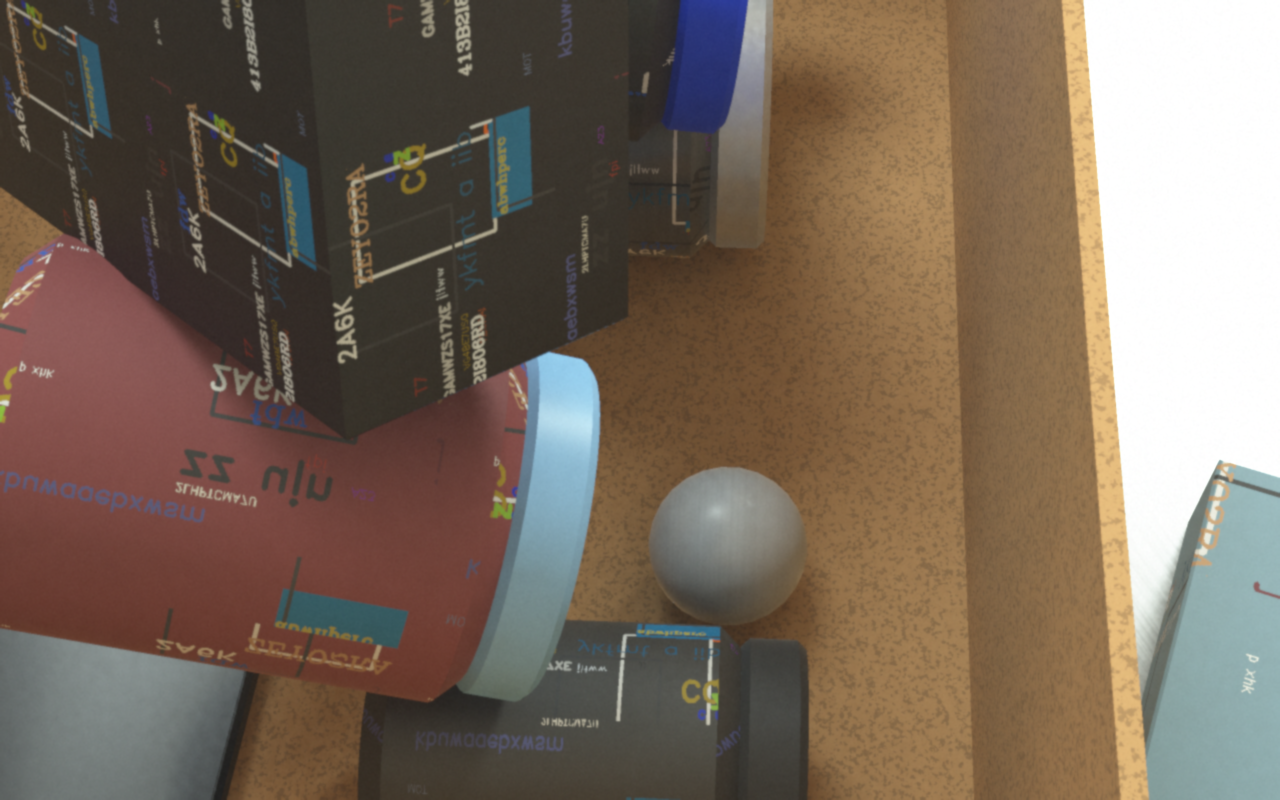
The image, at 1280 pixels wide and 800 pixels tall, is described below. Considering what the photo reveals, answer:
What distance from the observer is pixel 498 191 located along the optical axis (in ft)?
1.09

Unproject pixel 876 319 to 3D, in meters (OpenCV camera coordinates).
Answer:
(0.066, -0.023, 0.554)

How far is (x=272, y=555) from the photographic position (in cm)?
37.0

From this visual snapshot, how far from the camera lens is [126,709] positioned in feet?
1.61

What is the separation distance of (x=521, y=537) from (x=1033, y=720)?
0.11 m

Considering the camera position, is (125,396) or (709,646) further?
(709,646)

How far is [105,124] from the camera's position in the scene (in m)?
0.36

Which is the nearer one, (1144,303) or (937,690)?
(937,690)

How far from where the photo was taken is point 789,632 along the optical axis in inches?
19.95

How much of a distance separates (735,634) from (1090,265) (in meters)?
0.18

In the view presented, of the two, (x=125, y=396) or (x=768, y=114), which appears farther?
(x=768, y=114)

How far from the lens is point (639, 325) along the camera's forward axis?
0.55 meters

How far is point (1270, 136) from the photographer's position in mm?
587

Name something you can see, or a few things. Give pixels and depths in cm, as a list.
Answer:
- ball (728, 546): 47.8 cm

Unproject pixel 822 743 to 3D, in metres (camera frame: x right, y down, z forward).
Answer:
(0.045, 0.086, 0.492)

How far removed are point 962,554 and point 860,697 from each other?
0.161ft

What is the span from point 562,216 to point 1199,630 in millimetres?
211

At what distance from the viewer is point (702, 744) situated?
0.42 metres
